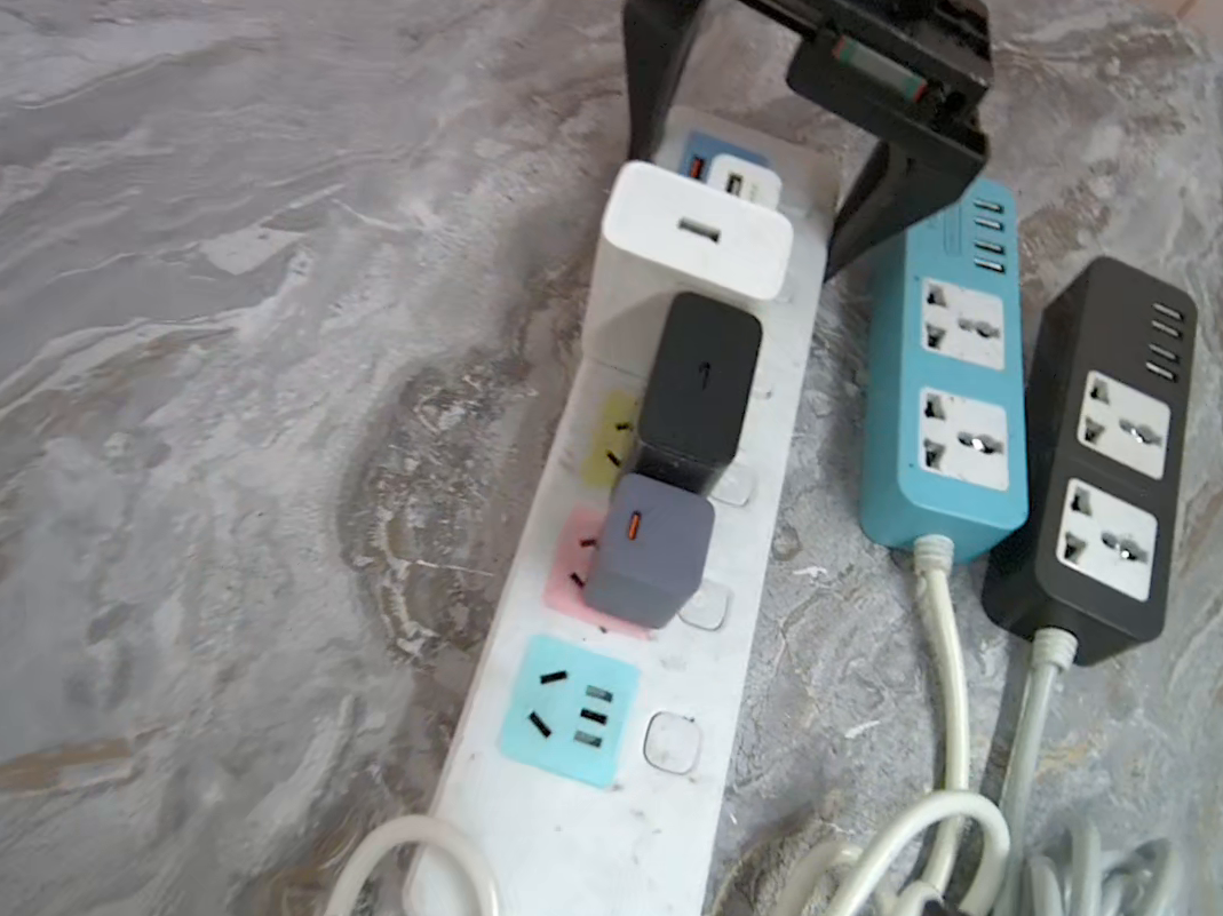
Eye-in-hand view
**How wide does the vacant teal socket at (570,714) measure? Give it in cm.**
3.4 cm.

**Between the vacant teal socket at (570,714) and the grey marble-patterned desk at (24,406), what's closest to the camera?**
The vacant teal socket.

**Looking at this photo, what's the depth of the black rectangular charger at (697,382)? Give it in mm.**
213 mm.

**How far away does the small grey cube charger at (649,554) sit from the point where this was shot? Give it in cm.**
20.6 cm.

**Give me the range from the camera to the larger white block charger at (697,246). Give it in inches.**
8.7 in.

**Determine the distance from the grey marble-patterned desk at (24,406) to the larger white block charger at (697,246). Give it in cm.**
23.4 cm.

